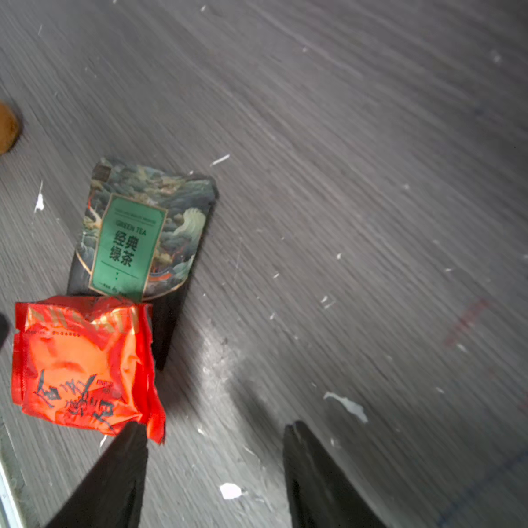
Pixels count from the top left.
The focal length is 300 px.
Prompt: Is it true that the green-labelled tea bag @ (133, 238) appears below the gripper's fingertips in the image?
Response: No.

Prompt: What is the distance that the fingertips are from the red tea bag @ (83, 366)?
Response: approx 7.3 centimeters

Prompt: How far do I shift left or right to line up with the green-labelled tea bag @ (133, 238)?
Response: That's 4.5 centimeters left.

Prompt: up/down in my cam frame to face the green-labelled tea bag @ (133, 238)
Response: Up, in its own frame.

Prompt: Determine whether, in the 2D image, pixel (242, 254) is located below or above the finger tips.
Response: Pixel (242, 254) appears above the finger tips in the 2D image.

